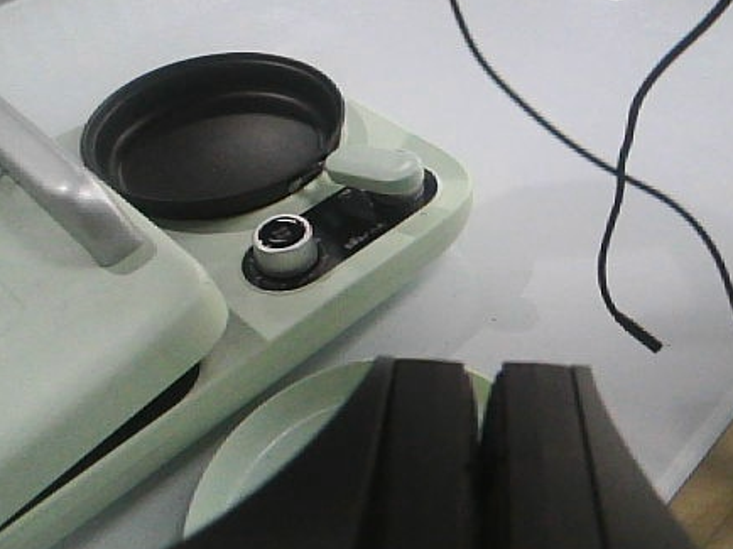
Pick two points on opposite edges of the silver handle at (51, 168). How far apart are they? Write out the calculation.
Real size ~ 2.3 cm
Endpoints: (29, 191), (65, 154)
Apparent size = sqrt((65 - 29)**2 + (191 - 154)**2) = 52 px
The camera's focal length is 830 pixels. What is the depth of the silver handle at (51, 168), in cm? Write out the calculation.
Distance = focal length * real size / apparent size = 830 * 2.3 / 52 = 36.7 cm
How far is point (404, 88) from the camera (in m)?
0.713
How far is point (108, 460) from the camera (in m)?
0.381
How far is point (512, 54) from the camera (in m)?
0.748
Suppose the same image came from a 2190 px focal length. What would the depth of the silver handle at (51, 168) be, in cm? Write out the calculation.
Distance = focal length * real size / apparent size = 2190 * 2.3 / 52 = 96.9 cm
